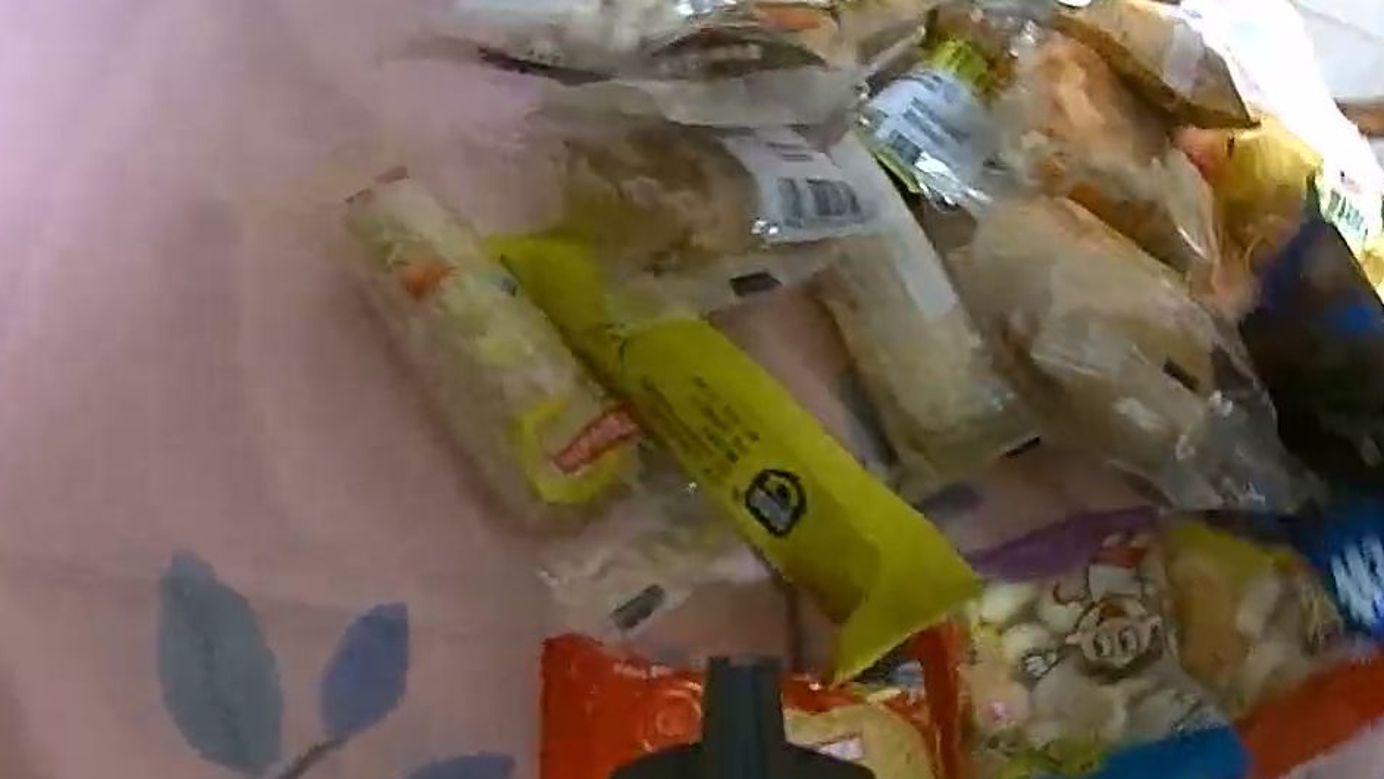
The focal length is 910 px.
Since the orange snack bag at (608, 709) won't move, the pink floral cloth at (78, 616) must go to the right in the image to meet it.
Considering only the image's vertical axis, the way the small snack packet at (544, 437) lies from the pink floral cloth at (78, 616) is up.
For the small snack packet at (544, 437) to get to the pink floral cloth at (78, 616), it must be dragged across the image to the left.
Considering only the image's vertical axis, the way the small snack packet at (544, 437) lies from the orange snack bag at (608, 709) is up.
